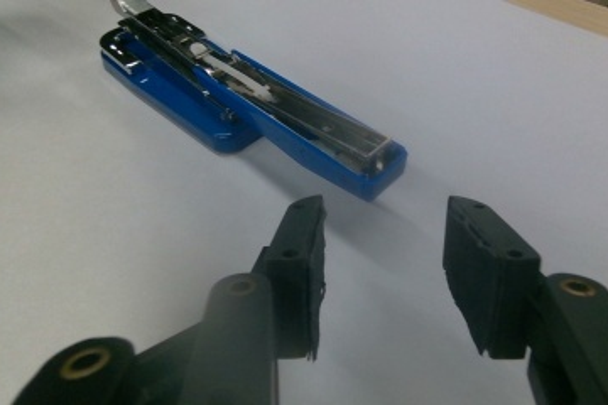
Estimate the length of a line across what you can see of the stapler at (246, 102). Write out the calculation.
Real span ≈ 4.6 cm
Endpoints: (219, 150), (266, 68)
Span in pixels = √((266 - 219)² + (150 - 68)²) = 95 px
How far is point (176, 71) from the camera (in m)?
0.194
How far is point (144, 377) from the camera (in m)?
0.058
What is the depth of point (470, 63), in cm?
23.9
